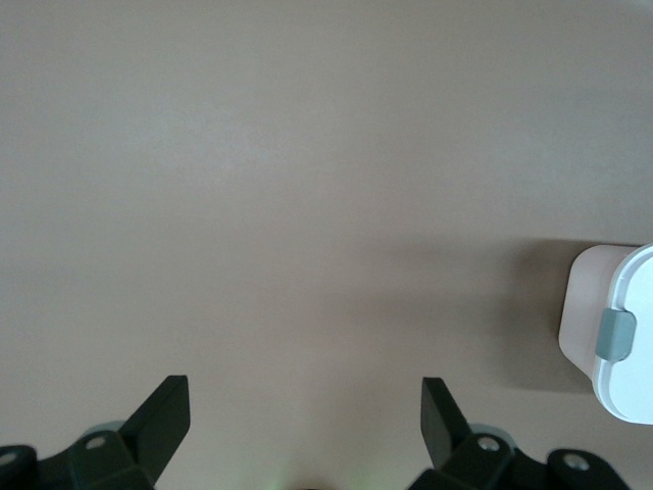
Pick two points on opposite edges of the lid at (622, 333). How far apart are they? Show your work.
True span ≈ 20.2 cm
Opposite edges: (622, 261), (622, 419)
Span in pixels = 419 - 261 = 158 px
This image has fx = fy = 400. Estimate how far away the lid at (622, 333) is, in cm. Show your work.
Distance = focal length * true span / span in pixels = 400 * 20.2 / 158 = 51.1 cm
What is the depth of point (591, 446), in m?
0.665
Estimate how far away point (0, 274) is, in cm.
62.9
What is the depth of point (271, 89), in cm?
58.8
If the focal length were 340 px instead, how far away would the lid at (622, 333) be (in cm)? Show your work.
Distance = focal length * true span / span in pixels = 340 * 20.2 / 158 = 43.5 cm
